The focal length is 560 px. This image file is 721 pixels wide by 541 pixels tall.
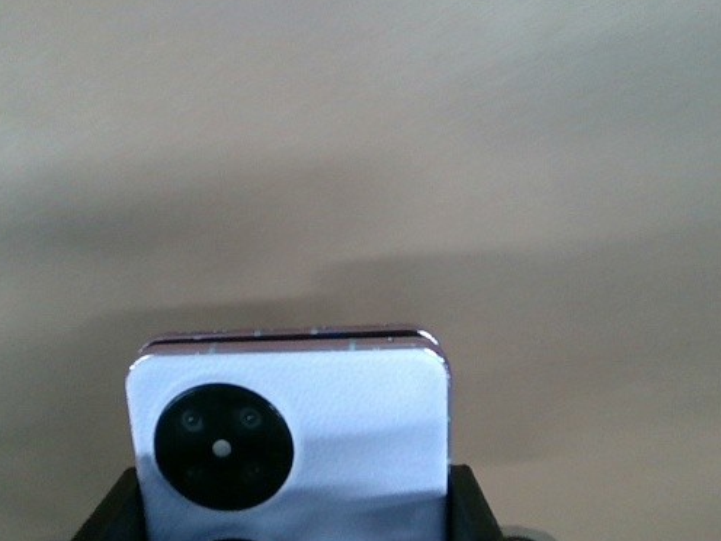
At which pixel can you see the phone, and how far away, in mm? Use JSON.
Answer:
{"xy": [294, 471], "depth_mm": 124}

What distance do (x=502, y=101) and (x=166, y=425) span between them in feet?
0.468

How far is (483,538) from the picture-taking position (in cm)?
11.6

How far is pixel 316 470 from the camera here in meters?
0.124

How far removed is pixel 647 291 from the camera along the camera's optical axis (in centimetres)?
20.8

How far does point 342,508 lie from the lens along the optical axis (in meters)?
0.126

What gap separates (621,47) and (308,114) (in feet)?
0.338

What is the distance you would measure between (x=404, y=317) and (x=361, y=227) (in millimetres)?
37

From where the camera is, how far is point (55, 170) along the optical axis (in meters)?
0.186

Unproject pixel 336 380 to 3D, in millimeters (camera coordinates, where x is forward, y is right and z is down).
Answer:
(120, -5, 24)

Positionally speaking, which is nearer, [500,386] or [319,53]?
[319,53]

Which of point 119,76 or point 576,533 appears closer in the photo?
point 119,76

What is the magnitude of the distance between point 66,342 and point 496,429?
16.7 cm

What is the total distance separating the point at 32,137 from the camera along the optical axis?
0.182m

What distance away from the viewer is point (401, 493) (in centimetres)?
12.7

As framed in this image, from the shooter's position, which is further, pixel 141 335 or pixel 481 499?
pixel 141 335

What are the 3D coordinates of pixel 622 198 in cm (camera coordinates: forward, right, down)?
(19.8, 9.1, -2.5)

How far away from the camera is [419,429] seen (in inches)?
4.88
